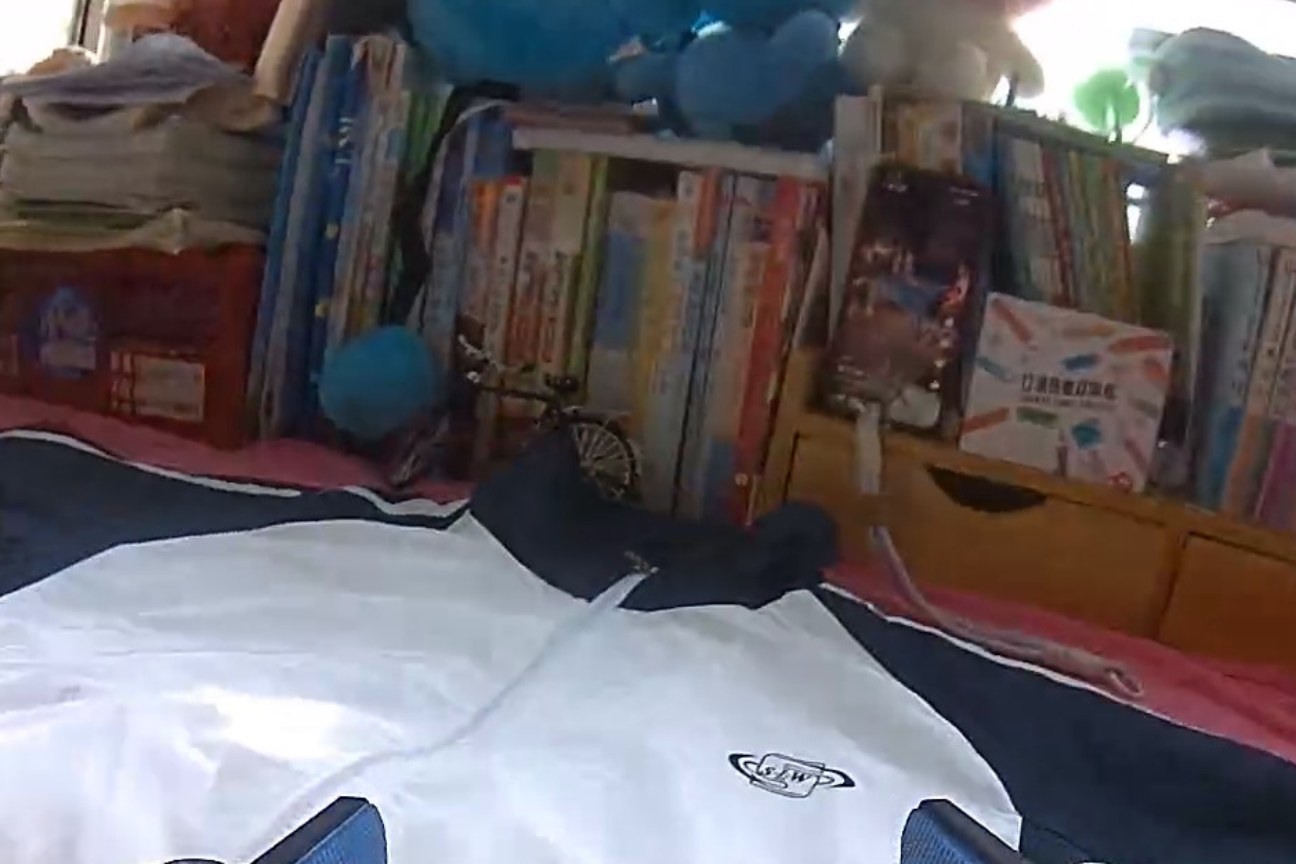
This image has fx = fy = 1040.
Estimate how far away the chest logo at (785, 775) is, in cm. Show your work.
Physical size ≈ 4.3 cm
Edge pixels: (730, 763), (845, 789)
Size in pixels = √((845 − 730)² + (789 − 763)²) = 118 px
Depth = focal length × physical size / size in pixels = 1040 × 4.3 / 118 = 37.9 cm
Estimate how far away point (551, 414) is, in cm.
66.8
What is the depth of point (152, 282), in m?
0.675
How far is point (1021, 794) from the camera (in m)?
0.365
